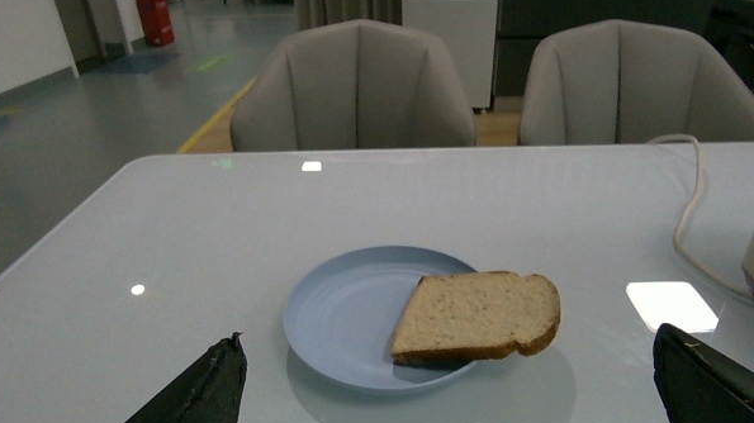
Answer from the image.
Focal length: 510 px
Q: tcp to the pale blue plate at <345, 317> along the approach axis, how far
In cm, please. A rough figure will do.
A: around 30cm
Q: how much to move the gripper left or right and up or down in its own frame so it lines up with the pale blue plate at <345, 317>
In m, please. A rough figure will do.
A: 0.05m left; 0.25m down
